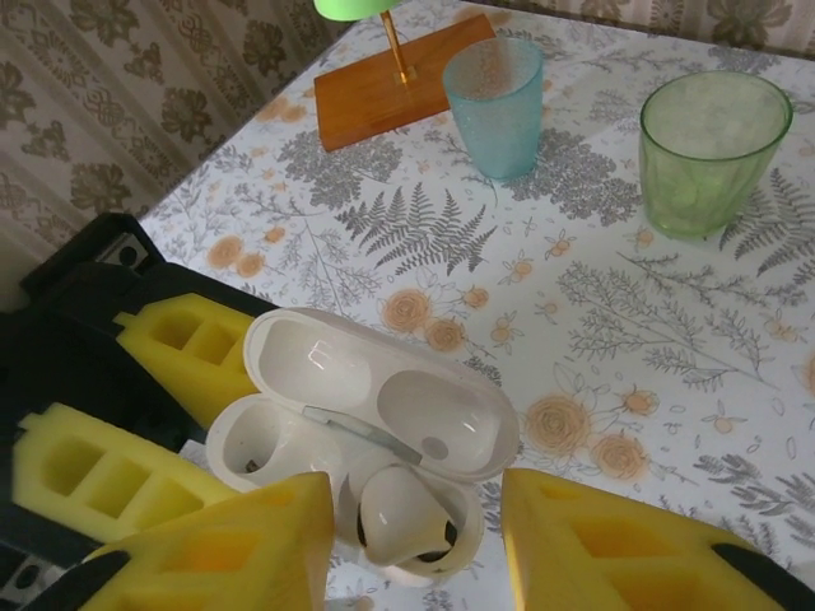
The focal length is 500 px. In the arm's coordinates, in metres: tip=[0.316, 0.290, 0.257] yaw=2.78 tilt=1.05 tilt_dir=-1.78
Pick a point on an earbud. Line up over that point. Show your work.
Earbud: pixel (401, 516)
Spot straight below the gripper: (417, 494)
Error right in the image: about -0.003 m
Error up in the image: about -0.004 m
Image right, in the arm's axes = (cos(yaw), sin(yaw)) = (cos(2.78), sin(2.78)) = (-0.935, 0.354)
Image up, in the arm's axes = (-sin(yaw), cos(yaw)) = (-0.354, -0.935)
Move = error right * image right + error up * image up = -0.003 * (-0.935, 0.354) + (-0.004) * (-0.354, -0.935) = (0.004, 0.003) m
Goal = tip + move = (0.316, 0.290) + (0.004, 0.003) = (0.320, 0.293) m
Distance to move = sqrt(0.004^2 + 0.003^2) = 0.005 m
Lined up before moving (within 0.02 m)? 0.005 < 0.02, so yes
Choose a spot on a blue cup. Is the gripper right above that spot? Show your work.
Blue cup: pixel (496, 107)
Spot straight below the gripper: (417, 494)
Error right in the image: about 0.031 m
Error up in the image: about 0.303 m
Image right, in the arm's axes = (cos(yaw), sin(yaw)) = (cos(2.78), sin(2.78)) = (-0.935, 0.354)
Image up, in the arm's axes = (-sin(yaw), cos(yaw)) = (-0.354, -0.935)
Move = error right * image right + error up * image up = 0.031 * (-0.935, 0.354) + 0.303 * (-0.354, -0.935) = (-0.136, -0.272) m
Goal = tip + move = (0.316, 0.290) + (-0.136, -0.272) = (0.180, 0.018) m
Distance to move = sqrt((-0.136)^2 + (-0.272)^2) = 0.304 m
Lined up (within 0.02 m)? 0.304 >= 0.02, so no
